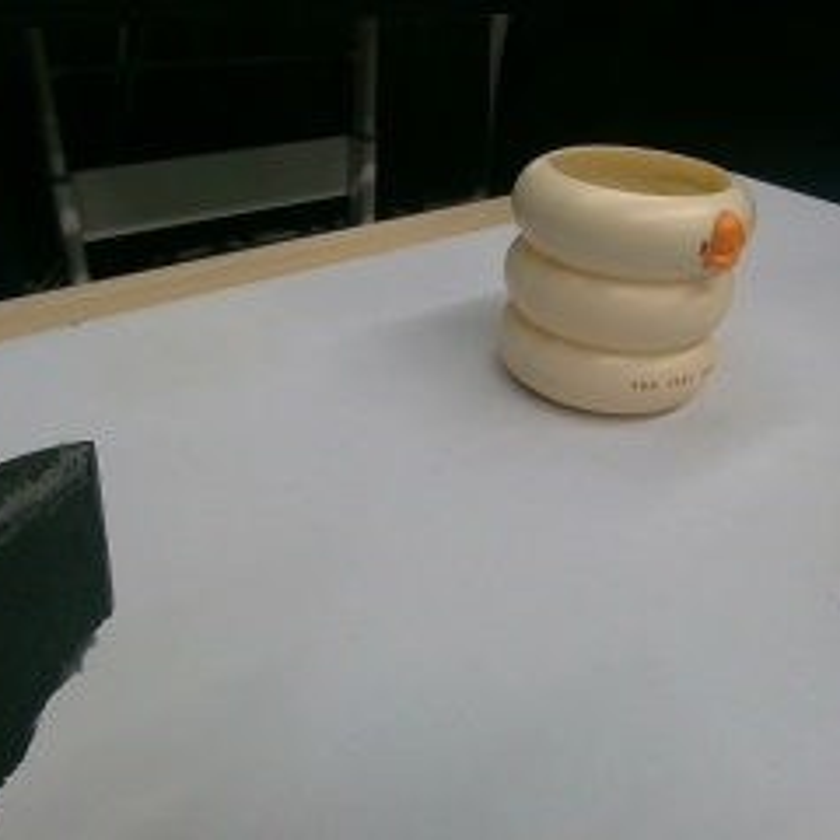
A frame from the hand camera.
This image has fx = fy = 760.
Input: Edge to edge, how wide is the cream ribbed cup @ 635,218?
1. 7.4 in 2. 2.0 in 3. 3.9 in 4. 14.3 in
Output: 3
